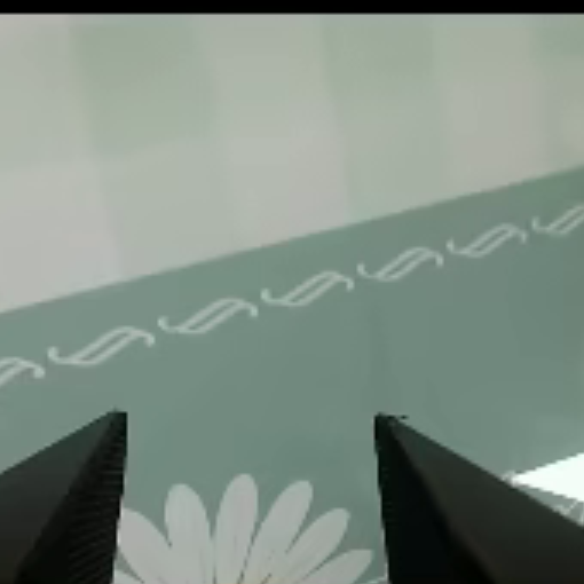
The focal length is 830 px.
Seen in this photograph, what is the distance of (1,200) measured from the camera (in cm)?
23.1

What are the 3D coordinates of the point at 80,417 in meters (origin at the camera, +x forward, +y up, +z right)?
(0.246, -0.038, -0.064)

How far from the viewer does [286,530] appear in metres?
0.275

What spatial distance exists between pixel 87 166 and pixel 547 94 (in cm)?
16.0

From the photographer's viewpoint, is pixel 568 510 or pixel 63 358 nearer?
pixel 63 358

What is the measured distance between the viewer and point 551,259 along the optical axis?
300 millimetres

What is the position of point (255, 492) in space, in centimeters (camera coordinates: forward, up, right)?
(26.9, -6.6, -1.2)

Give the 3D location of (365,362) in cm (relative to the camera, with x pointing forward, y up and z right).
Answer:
(27.8, -2.4, 2.5)

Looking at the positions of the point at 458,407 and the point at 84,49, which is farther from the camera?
the point at 458,407

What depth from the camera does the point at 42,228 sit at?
236mm

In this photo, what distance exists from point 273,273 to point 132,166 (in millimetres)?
55

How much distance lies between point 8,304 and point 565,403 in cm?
20.1

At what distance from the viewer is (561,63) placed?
292mm

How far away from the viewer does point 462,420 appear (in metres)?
0.294

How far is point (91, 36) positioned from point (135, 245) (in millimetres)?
61

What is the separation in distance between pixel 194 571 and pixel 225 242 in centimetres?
10.8

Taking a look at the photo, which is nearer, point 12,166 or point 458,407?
point 12,166

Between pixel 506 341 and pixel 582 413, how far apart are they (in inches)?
1.81

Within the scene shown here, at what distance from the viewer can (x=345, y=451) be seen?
27.9 centimetres

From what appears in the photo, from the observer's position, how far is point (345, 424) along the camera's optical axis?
27.8 cm

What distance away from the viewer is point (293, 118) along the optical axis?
0.259m
